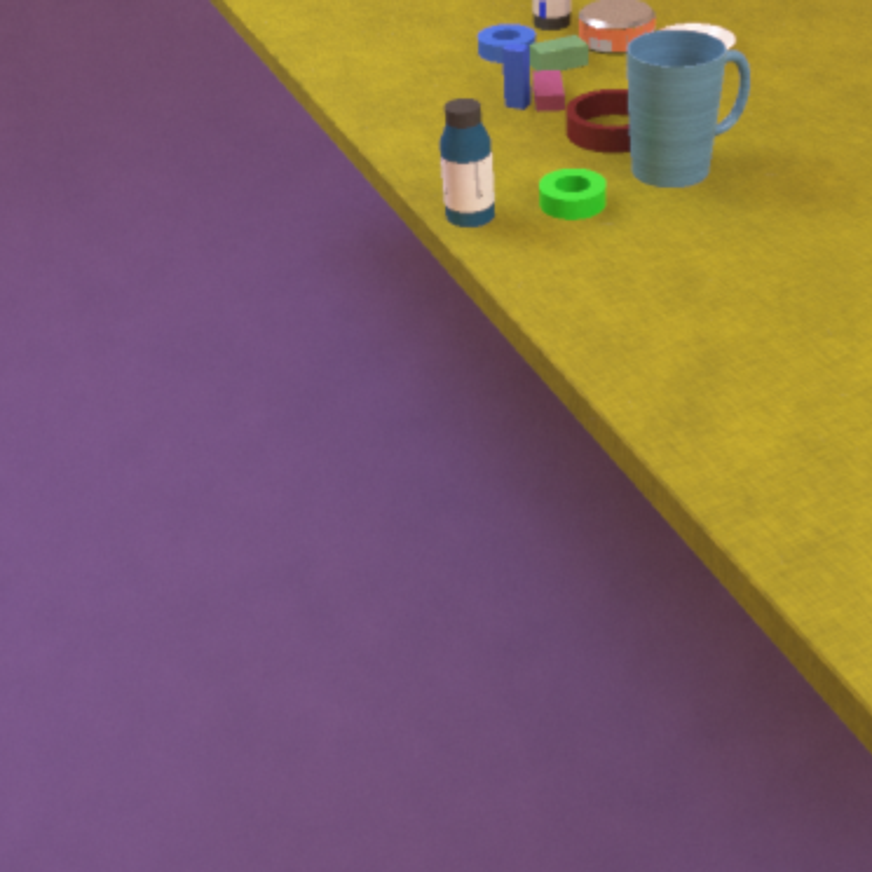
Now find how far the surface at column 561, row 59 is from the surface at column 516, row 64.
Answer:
4.4in.
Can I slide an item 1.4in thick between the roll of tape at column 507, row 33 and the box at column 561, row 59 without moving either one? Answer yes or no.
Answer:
No.
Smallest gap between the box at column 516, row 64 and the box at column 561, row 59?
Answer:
2.8in.
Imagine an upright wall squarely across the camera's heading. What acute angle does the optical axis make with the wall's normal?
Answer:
40°.
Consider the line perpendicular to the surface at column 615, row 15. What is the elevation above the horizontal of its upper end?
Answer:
88°.
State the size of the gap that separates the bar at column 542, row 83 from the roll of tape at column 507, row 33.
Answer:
2.8in.
